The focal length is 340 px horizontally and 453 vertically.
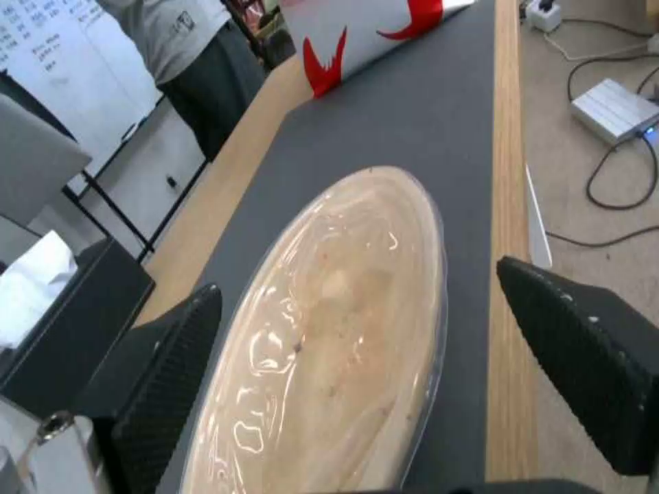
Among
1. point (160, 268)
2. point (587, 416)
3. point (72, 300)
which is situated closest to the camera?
point (587, 416)

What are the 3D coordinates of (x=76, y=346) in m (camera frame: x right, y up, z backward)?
(-0.360, -0.102, -0.469)

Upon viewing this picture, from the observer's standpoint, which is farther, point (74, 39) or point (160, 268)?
point (74, 39)

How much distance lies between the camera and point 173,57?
1.122 metres

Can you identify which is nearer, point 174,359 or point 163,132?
point 174,359

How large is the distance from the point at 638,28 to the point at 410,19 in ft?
4.827

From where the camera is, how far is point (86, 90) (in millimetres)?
2171

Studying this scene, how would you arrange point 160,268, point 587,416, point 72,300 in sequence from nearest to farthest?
1. point 587,416
2. point 72,300
3. point 160,268

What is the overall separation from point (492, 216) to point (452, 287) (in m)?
0.052

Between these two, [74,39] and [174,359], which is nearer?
[174,359]

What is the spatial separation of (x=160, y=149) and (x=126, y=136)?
35.1cm

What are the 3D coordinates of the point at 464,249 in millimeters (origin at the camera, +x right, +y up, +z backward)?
(96, 0, -239)

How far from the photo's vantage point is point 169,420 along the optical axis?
85mm

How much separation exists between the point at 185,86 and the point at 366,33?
892 millimetres

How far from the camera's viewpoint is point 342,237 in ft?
0.774

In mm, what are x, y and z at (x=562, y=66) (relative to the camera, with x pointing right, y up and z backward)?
(1055, 627, -1499)

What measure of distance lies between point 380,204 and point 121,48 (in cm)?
278.6

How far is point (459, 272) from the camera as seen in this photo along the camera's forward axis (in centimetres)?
23.0

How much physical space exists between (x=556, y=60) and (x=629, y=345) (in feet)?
6.216

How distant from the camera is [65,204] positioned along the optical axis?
7.776 ft

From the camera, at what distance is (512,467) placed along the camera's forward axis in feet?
0.509

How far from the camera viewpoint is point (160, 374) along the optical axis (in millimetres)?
82

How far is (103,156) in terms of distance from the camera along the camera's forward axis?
2290mm
